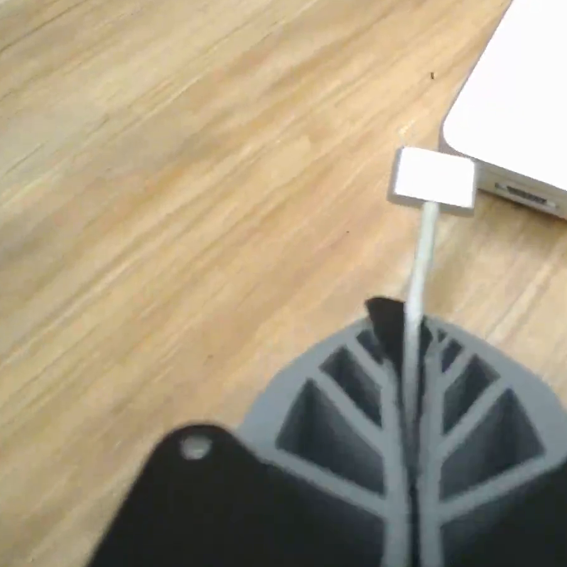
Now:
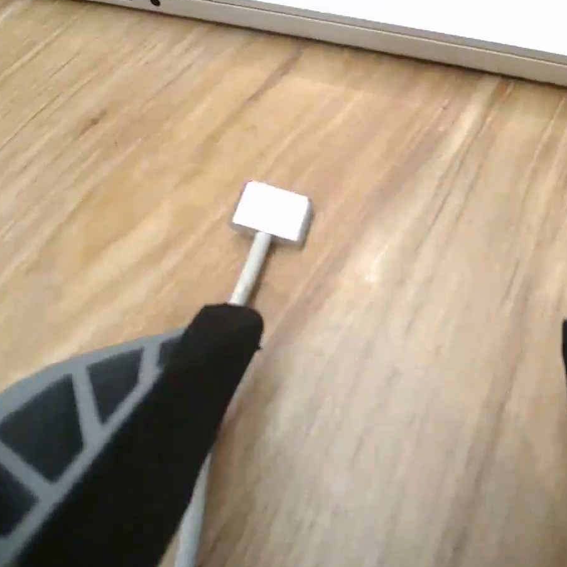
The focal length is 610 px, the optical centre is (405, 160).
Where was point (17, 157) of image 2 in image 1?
out of view
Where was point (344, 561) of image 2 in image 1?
out of view
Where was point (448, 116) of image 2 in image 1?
out of view
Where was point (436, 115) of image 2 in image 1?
out of view
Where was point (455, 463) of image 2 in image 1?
out of view
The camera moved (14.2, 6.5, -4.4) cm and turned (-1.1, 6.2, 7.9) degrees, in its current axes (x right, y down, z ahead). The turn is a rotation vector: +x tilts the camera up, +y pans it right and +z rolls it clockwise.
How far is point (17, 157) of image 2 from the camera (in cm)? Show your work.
In image 1: out of view, so can't triangulate
Depth ≈ 16.8 cm
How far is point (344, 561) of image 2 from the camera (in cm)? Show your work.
In image 1: out of view, so can't triangulate
Depth ≈ 10.9 cm
